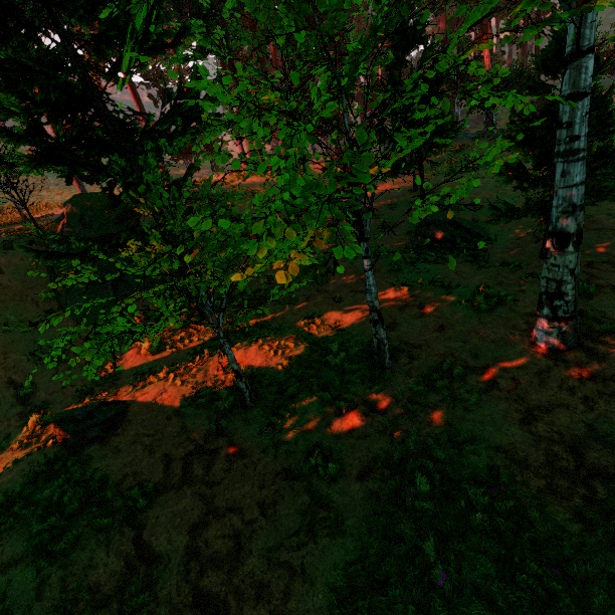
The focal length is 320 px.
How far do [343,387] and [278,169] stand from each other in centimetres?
481

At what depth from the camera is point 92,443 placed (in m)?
7.31

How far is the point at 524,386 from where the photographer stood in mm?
6238

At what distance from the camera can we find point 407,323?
889cm

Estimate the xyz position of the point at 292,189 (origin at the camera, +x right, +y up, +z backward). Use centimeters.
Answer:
(-17, 137, -372)

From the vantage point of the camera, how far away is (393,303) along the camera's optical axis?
997 cm

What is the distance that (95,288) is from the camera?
13800 millimetres

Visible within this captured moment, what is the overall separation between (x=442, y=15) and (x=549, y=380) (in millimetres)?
80058

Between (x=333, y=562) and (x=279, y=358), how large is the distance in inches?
196

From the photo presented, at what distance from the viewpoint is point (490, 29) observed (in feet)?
111

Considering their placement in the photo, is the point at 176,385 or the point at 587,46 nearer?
the point at 587,46

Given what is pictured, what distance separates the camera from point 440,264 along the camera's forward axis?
1142 cm

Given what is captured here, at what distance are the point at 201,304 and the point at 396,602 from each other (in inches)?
214

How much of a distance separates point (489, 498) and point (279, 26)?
25.6ft

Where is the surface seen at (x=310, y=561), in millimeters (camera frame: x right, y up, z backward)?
(39, -3670, -4688)

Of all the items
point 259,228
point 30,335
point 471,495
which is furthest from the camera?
point 30,335

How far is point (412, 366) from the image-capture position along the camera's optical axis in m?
7.45

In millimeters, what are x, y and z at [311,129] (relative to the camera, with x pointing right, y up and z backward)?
(34, 1633, -2928)

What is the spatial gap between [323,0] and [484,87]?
10.2ft

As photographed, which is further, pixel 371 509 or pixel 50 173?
pixel 50 173

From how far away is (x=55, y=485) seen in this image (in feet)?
20.6

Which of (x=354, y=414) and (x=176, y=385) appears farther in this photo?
(x=176, y=385)

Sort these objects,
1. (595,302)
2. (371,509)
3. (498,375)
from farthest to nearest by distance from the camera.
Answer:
(595,302) > (498,375) > (371,509)
